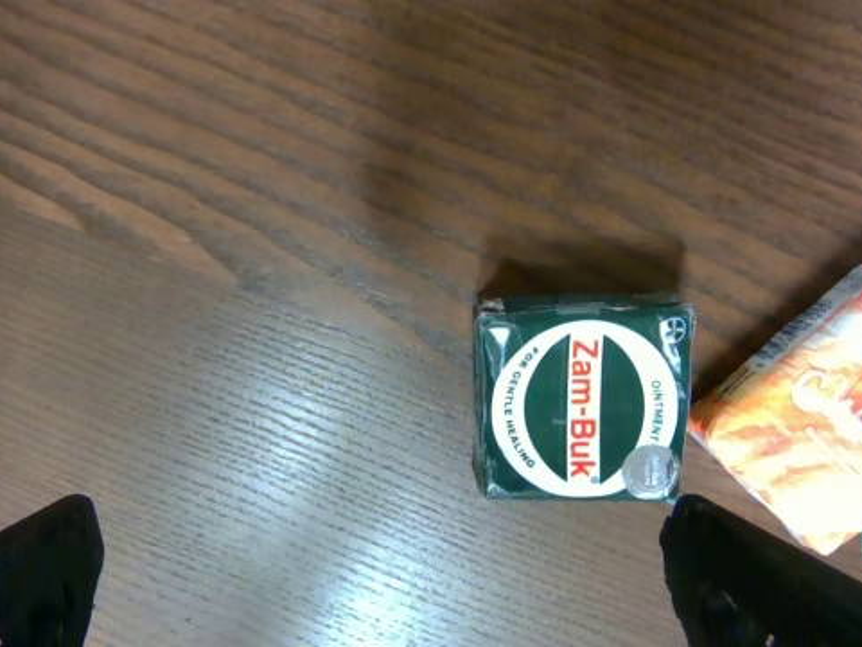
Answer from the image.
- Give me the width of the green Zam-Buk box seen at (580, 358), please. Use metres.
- about 0.062 metres
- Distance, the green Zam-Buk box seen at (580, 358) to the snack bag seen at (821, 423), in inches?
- about 2.8 inches
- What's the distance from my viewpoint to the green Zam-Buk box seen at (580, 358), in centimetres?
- about 17.2 centimetres
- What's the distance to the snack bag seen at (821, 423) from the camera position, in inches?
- about 6.6 inches
